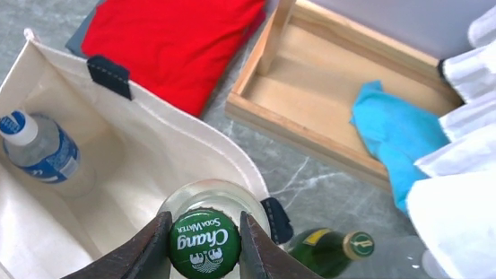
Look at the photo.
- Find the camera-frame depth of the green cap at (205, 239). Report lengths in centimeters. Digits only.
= 11.0
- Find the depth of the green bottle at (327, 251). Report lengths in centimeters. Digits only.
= 39.0
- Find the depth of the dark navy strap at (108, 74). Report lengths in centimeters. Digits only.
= 28.9
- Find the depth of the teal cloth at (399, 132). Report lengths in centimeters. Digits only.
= 55.7
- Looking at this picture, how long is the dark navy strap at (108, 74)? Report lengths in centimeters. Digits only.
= 3.8
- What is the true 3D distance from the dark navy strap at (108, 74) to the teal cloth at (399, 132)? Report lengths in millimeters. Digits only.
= 465
